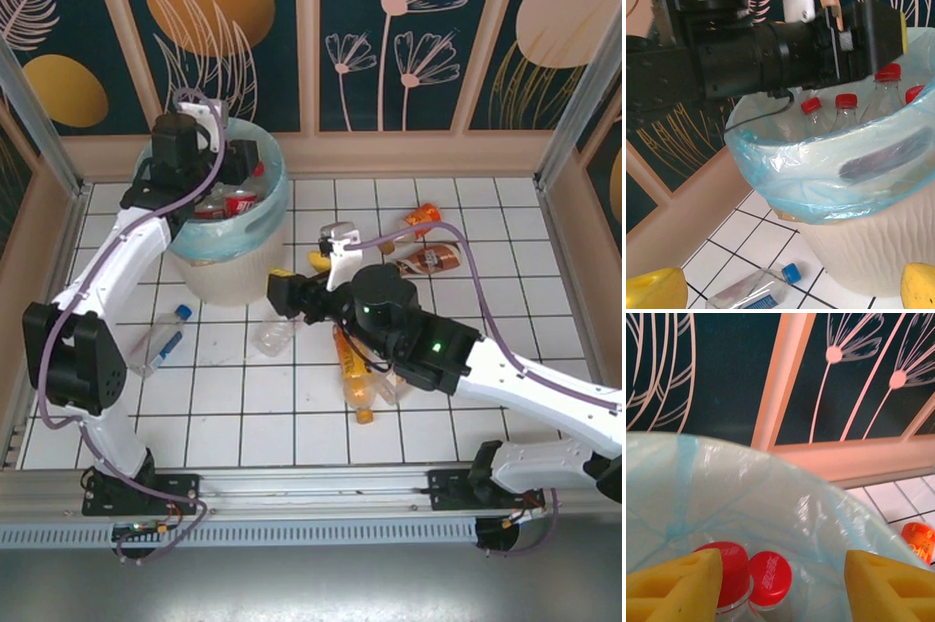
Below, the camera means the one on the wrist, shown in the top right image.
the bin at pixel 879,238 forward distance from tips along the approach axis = 17.7 cm
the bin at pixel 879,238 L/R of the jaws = Right
